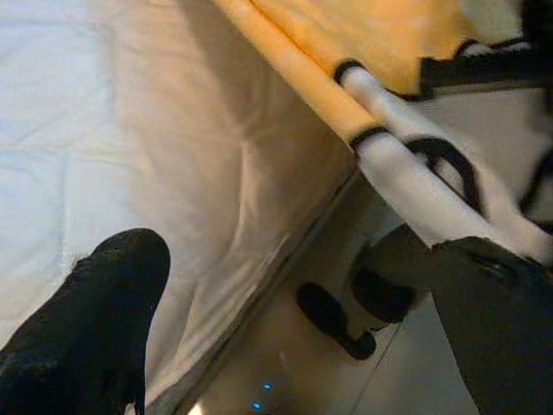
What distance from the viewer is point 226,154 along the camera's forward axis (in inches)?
12.22

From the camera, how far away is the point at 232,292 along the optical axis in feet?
1.072

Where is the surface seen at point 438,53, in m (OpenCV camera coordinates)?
(0.066, -0.063, 0.173)

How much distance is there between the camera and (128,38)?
12.47 inches

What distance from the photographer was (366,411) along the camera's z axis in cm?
79.9

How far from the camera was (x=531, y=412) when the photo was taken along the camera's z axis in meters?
0.066

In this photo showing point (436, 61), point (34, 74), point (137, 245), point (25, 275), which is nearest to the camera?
point (137, 245)

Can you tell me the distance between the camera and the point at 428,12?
18.0cm

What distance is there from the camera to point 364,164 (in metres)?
0.135

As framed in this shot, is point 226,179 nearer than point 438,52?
No

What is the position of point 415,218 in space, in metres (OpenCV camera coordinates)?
(0.039, 0.003, 0.118)

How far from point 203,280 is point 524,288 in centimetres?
24.8

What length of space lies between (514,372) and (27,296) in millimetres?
255

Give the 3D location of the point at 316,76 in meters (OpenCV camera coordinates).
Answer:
(0.014, -0.047, 0.154)

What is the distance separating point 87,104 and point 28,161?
0.185 ft

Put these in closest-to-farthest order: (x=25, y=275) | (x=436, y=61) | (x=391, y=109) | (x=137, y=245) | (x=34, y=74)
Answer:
(x=137, y=245)
(x=391, y=109)
(x=436, y=61)
(x=25, y=275)
(x=34, y=74)

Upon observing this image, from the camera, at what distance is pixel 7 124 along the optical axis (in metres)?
0.275

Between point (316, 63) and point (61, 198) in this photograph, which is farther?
point (61, 198)

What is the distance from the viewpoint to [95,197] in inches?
10.57

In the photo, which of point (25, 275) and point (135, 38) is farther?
point (135, 38)

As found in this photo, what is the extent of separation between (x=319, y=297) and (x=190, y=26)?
0.633 m

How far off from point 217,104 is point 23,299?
18.5 centimetres
